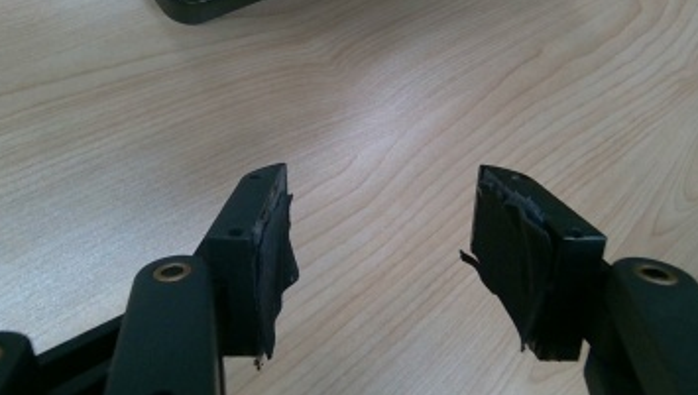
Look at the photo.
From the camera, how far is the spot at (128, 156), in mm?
165

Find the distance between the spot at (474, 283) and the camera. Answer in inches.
7.9

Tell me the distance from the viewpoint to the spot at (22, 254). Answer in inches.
5.6

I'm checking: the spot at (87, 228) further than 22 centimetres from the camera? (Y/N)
N.

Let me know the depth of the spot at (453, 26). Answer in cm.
25.0

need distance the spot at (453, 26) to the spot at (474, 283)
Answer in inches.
5.9

